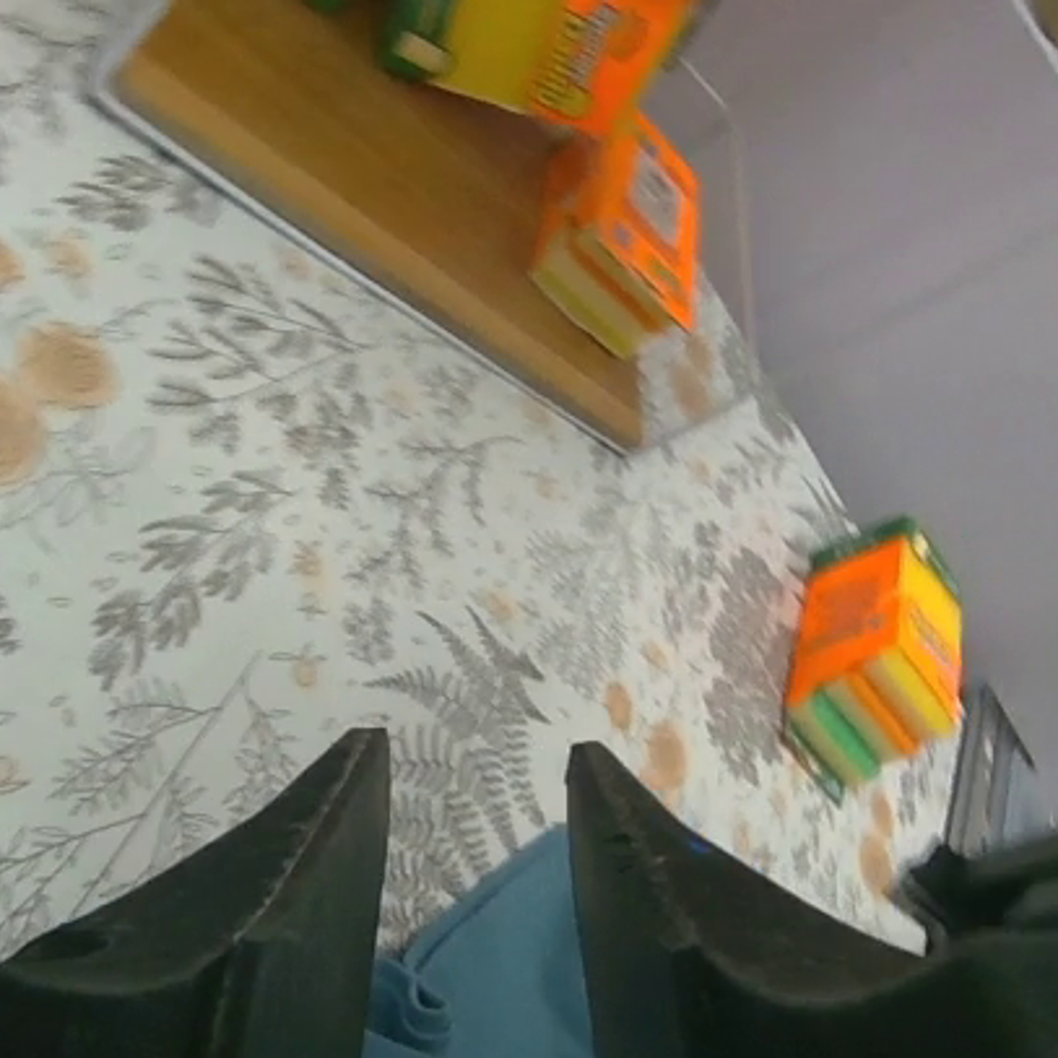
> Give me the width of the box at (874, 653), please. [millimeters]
roughly 99 mm
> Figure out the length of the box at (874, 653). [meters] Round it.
roughly 0.15 m
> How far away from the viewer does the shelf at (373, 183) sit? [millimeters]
roughly 436 mm
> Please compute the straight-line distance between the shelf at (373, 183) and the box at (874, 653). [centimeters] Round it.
roughly 35 cm
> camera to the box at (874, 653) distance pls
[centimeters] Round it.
roughly 56 cm
